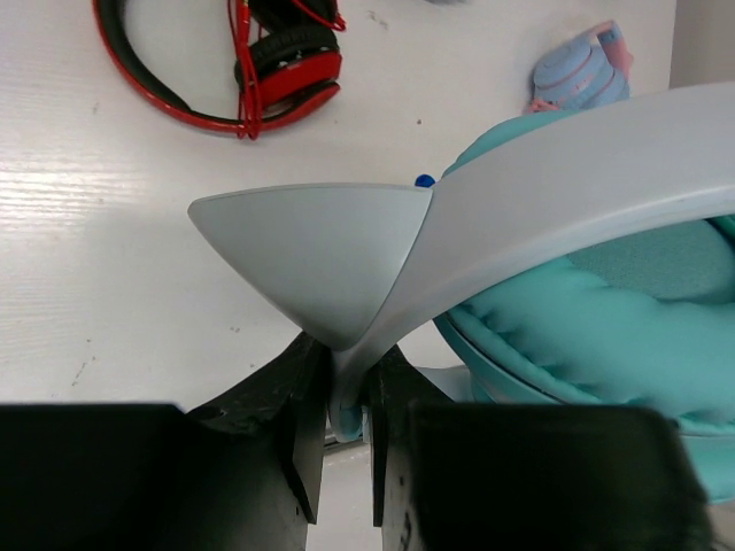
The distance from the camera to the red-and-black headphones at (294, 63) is 13.1 inches.
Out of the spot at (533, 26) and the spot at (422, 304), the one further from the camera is the spot at (533, 26).
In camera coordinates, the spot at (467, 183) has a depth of 3.5 inches.
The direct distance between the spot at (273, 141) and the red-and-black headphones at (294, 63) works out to 3.7 inches.
